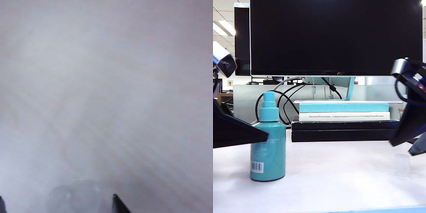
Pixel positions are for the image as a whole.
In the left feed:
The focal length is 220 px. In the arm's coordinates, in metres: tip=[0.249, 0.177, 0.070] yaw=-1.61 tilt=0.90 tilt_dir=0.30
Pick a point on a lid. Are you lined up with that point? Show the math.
Lid: pixel (74, 205)
Spot straight below the gripper: (93, 192)
Gap right in the picture ≈ -0.013 m
Gap up in the picture ≈ -0.009 m
Picture right, in the arm's axes = (cos(yaw), sin(yaw)) = (cos(-1.61), sin(-1.61)) = (-0.039, -0.999)
Picture up, in the arm's axes = (-sin(yaw), cos(yaw)) = (0.999, -0.039)
Move = gap right × picture right + gap up × picture up = -0.013 × (-0.039, -0.999) + (-0.009) × (0.999, -0.039) = (-0.008, 0.013) m
Goal = tip + move = (0.249, 0.177) + (-0.008, 0.013) = (0.241, 0.190) m
Length of the move = √((-0.008)² + 0.013²) = 0.015 m
Lined up (within 0.02 m)? 0.015 < 0.02, so yes
